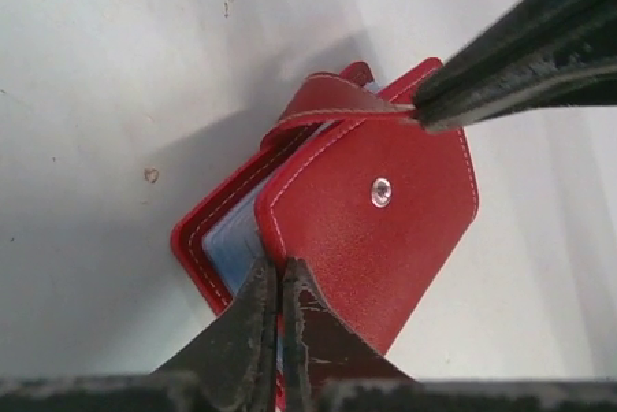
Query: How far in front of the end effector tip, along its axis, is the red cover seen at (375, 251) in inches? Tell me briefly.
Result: I'd say 0.5 inches.
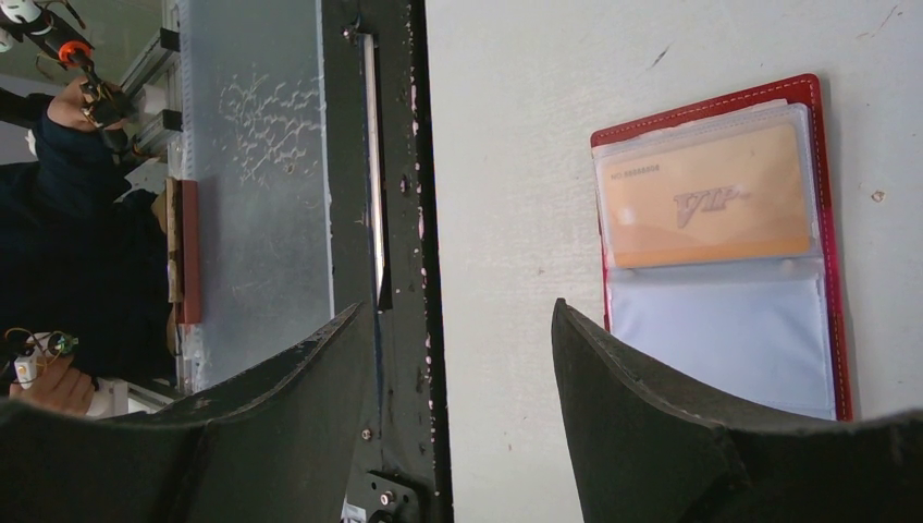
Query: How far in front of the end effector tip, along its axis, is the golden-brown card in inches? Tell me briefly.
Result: I'd say 3.1 inches.
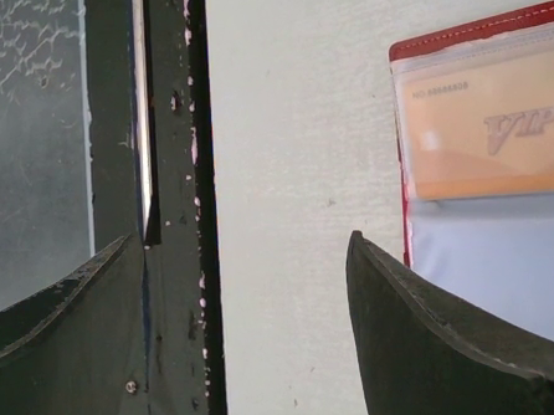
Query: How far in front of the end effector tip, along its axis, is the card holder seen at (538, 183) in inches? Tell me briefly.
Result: I'd say 2.2 inches.
